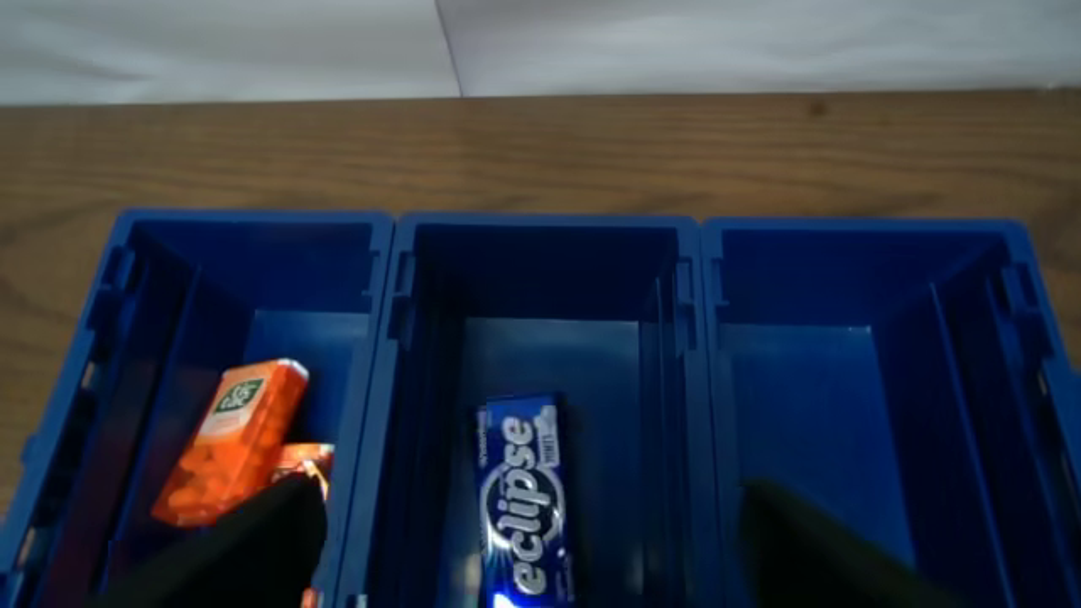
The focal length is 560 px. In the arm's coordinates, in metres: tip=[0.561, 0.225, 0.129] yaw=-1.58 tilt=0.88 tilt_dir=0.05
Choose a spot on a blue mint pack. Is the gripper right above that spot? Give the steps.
Blue mint pack: at (522, 500)
Spot straight below the gripper: (558, 505)
Offset right in the image ~ -0.012 m
Offset up in the image ~ 0.002 m
Image right, in the arm's axes = (cos(yaw), sin(yaw)) = (cos(-1.58), sin(-1.58)) = (-0.009, -1.000)
Image up, in the arm's axes = (-sin(yaw), cos(yaw)) = (1.000, -0.009)
Move = offset right * image right + offset up * image up = -0.012 * (-0.009, -1.000) + 0.002 * (1.000, -0.009) = (0.002, 0.012) m
Target = tip + move = (0.561, 0.225) + (0.002, 0.012) = (0.563, 0.237) m
Distance to move = sqrt(0.002**2 + 0.012**2) = 0.012 m
Lined up (within 0.02 m)? 0.012 < 0.02, so yes
